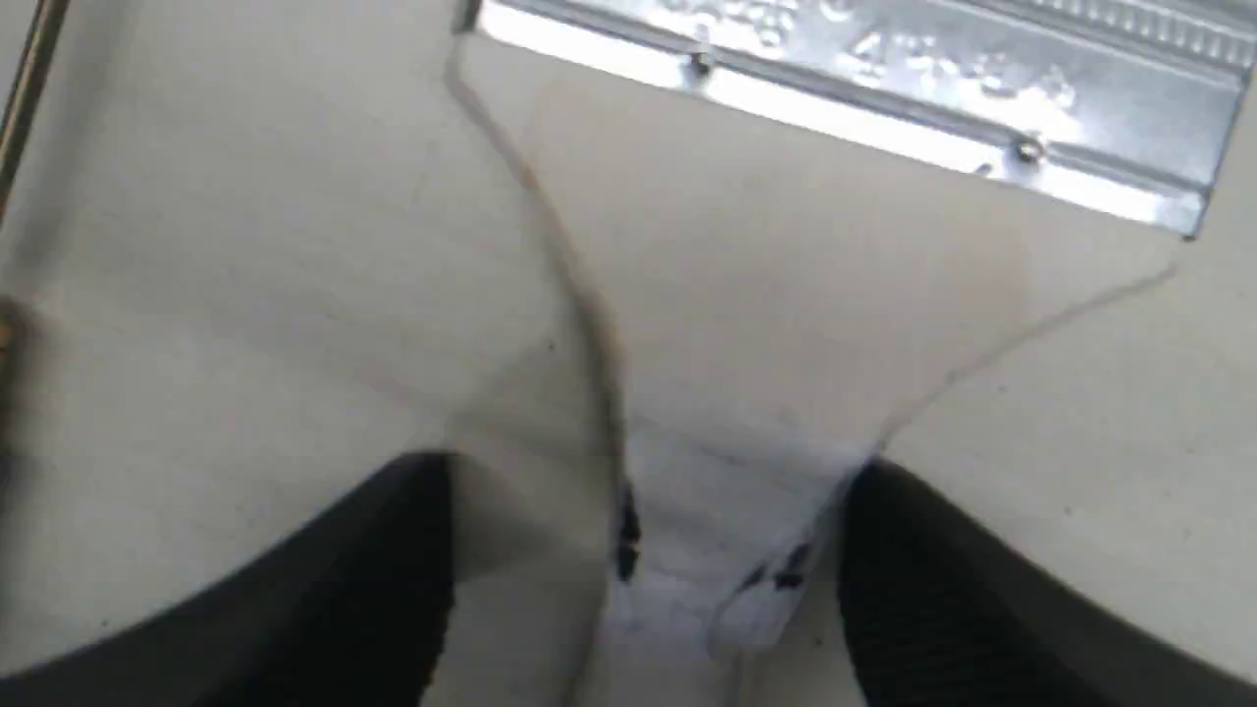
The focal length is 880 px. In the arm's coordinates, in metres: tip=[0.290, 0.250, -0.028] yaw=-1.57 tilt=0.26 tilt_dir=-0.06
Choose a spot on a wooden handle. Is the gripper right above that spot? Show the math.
Wooden handle: pixel (688, 550)
Spot straight below the gripper: (644, 525)
Gap right in the picture ≈ 0.005 m
Gap up in the picture ≈ -0.001 m
Picture right, in the arm's axes = (cos(yaw), sin(yaw)) = (cos(-1.57), sin(-1.57)) = (0.001, -1.000)
Picture up, in the arm's axes = (-sin(yaw), cos(yaw)) = (1.000, 0.001)
Move = gap right × picture right + gap up × picture up = 0.005 × (0.001, -1.000) + (-0.001) × (1.000, 0.001) = (-0.001, -0.005) m
Goal = tip + move = (0.290, 0.250) + (-0.001, -0.005) = (0.289, 0.245) m
Length of the move = √((-0.001)² + (-0.005)²) = 0.005 m
Lined up (within 0.02 m)? 0.005 < 0.02, so yes
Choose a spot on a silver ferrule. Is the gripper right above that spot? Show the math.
Silver ferrule: pixel (885, 107)
Spot straight below the gripper: (644, 525)
Gap right in the picture ≈ 0.028 m
Gap up in the picture ≈ 0.056 m
Picture right, in the arm's axes = (cos(yaw), sin(yaw)) = (cos(-1.57), sin(-1.57)) = (0.001, -1.000)
Picture up, in the arm's axes = (-sin(yaw), cos(yaw)) = (1.000, 0.001)
Move = gap right × picture right + gap up × picture up = 0.028 × (0.001, -1.000) + 0.056 × (1.000, 0.001) = (0.056, -0.028) m
Goal = tip + move = (0.290, 0.250) + (0.056, -0.028) = (0.346, 0.222) m
Length of the move = √(0.056² + (-0.028)²) = 0.063 m
Lined up (within 0.02 m)? 0.063 ≥ 0.02, so no
